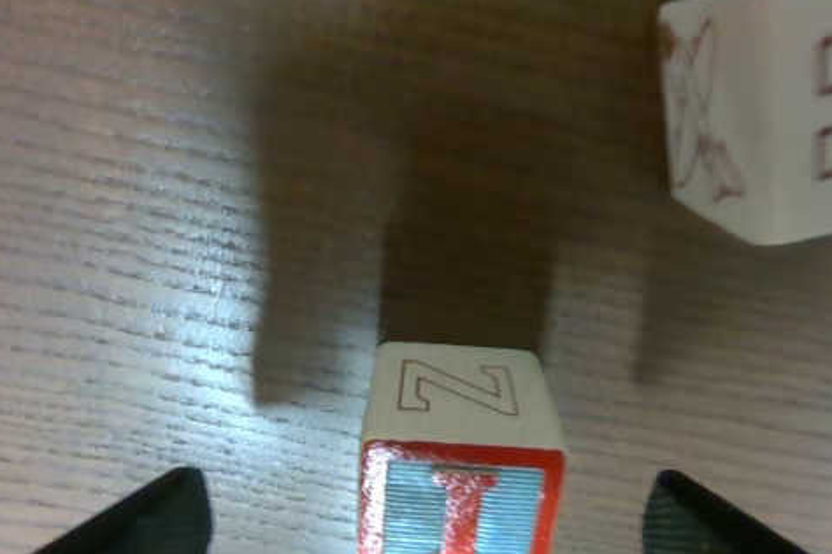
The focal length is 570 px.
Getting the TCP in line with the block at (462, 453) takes 0.7 centimetres to the right and 1.7 centimetres up.
